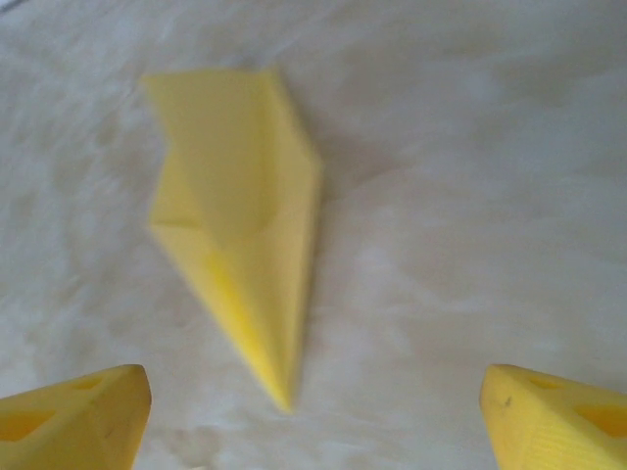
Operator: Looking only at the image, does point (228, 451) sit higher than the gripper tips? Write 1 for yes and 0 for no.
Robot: 0
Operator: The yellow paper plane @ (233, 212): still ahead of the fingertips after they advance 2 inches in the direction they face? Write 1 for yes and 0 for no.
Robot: 1
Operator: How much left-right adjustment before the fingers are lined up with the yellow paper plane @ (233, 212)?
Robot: left by 1.7 inches
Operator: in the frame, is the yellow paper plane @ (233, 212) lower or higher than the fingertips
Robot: higher
